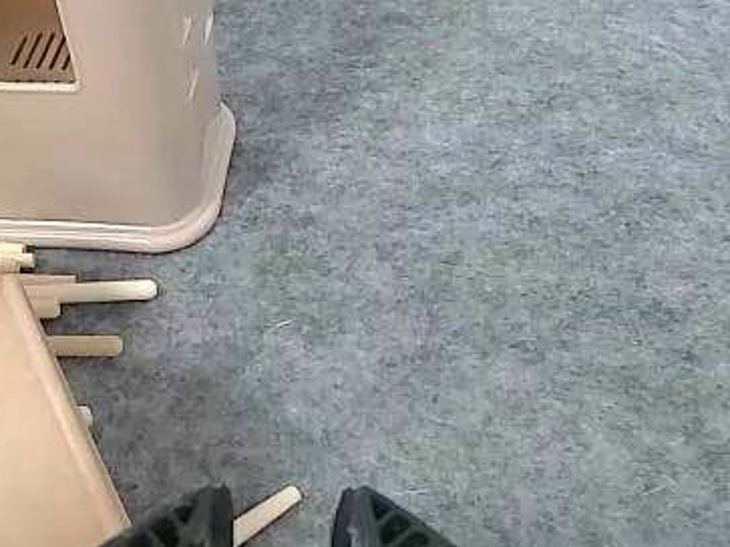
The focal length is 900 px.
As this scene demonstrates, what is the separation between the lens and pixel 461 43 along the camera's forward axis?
343 millimetres

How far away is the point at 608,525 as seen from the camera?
21.2 cm

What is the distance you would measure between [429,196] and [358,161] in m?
0.028

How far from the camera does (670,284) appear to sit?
0.863ft

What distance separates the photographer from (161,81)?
0.761 feet

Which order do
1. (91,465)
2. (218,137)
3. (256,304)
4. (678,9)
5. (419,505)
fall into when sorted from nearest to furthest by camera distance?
1. (91,465)
2. (419,505)
3. (256,304)
4. (218,137)
5. (678,9)

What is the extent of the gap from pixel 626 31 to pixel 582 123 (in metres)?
0.058

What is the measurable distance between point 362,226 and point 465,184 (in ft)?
0.122

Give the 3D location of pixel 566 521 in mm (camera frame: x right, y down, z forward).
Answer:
(47, 58, 212)

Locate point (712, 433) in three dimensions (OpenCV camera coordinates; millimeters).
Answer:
(86, 40, 230)

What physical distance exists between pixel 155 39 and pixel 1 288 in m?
0.075

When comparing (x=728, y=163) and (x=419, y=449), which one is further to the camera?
(x=728, y=163)

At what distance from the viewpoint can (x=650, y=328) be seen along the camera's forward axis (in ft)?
0.827

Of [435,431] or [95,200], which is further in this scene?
[95,200]

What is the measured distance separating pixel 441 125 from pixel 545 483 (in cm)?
13.7

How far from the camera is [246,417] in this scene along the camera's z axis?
23.0 cm

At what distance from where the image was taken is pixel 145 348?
0.244 metres

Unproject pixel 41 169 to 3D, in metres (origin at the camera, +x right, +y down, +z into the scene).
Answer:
(-0.090, -0.029, 0.249)

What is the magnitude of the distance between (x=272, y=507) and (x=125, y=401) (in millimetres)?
52

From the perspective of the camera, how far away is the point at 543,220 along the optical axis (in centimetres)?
28.0

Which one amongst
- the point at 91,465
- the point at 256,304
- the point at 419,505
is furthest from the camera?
the point at 256,304

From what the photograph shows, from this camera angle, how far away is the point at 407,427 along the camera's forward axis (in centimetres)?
22.9

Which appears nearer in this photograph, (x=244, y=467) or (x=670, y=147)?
(x=244, y=467)
